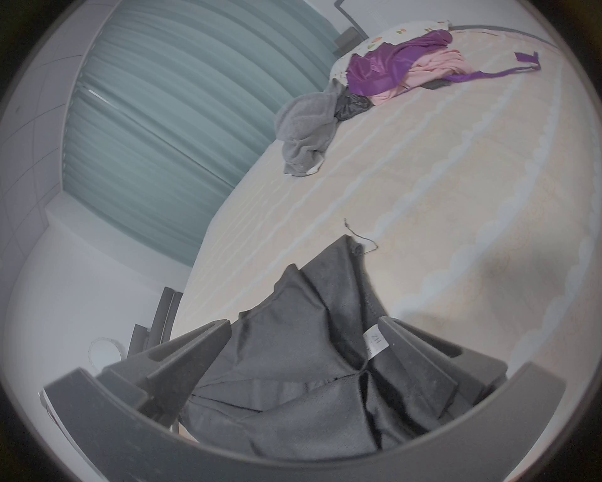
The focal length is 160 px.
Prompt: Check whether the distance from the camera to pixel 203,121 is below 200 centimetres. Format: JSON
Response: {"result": true}

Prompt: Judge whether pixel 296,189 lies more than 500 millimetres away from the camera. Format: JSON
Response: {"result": false}

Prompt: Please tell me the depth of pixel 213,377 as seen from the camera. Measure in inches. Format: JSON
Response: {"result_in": 9}

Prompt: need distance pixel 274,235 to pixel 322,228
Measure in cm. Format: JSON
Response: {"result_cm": 12}

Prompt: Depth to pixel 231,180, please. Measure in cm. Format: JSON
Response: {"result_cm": 152}

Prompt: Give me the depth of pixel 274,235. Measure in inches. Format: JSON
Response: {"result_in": 12}

